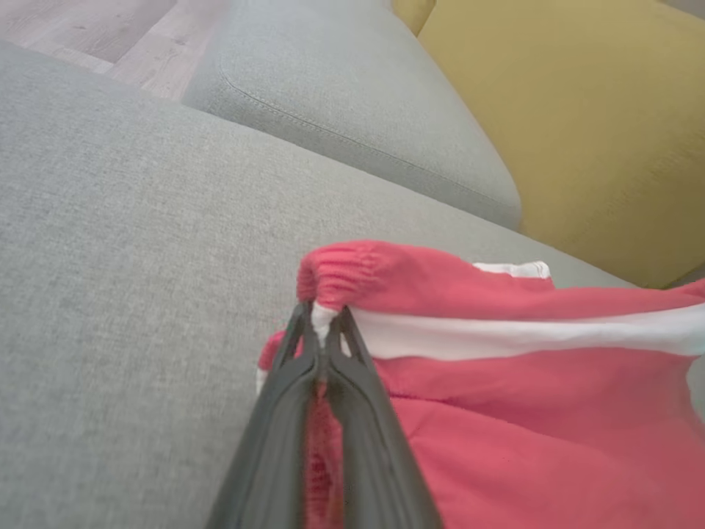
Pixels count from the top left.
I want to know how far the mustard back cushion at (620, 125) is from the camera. Approximately 58.5 centimetres
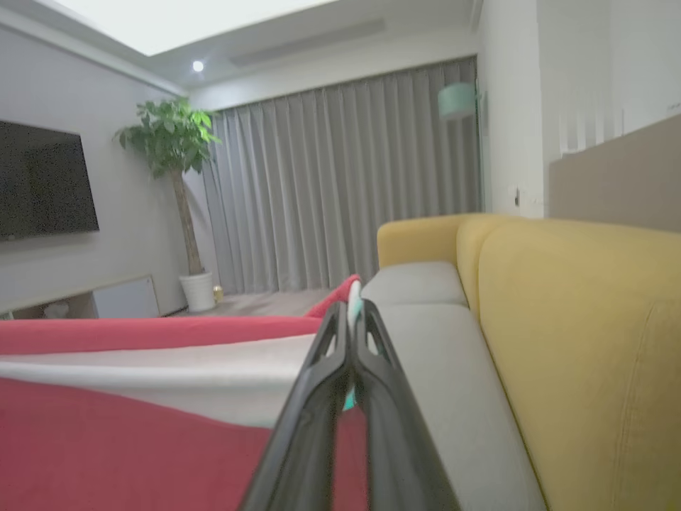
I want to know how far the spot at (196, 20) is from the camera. Approximately 282.2 centimetres
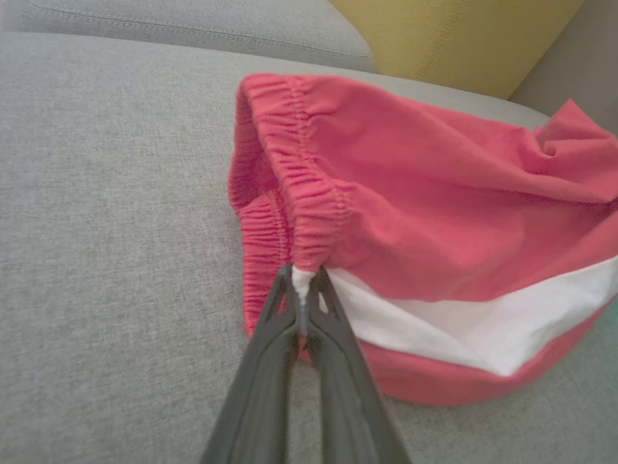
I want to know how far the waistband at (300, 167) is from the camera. Approximately 10.2 centimetres
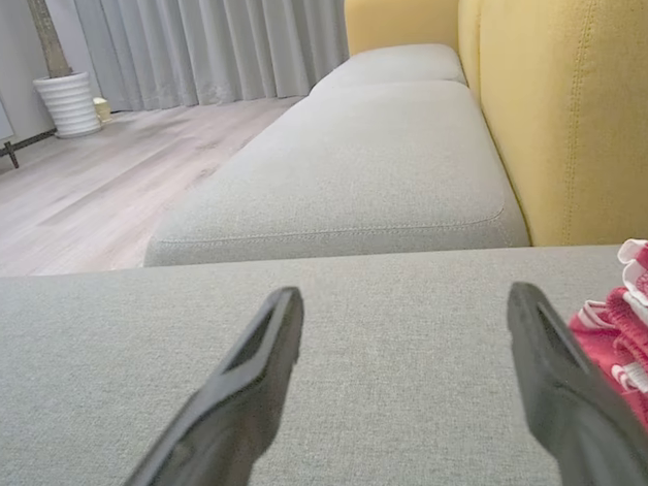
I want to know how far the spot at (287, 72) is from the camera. Approximately 392.7 centimetres
